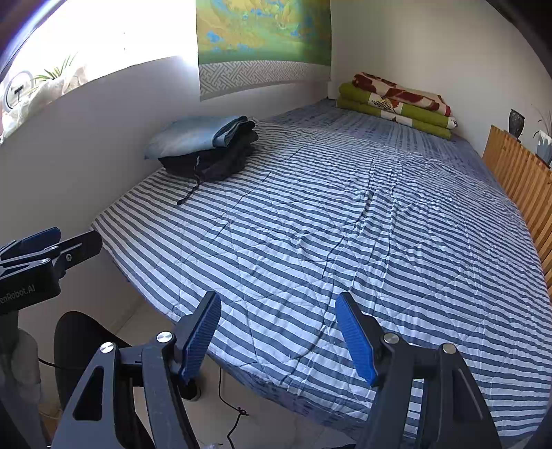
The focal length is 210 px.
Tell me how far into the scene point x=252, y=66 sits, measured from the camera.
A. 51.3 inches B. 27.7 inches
B. 27.7 inches
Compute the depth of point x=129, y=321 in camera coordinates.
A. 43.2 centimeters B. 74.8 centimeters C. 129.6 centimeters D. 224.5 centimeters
B. 74.8 centimeters
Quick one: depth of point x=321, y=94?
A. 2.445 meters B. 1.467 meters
B. 1.467 meters
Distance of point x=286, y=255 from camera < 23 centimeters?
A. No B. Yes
A. No
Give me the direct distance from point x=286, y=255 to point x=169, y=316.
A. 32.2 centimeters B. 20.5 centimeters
B. 20.5 centimeters
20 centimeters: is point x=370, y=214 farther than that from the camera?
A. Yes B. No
A. Yes
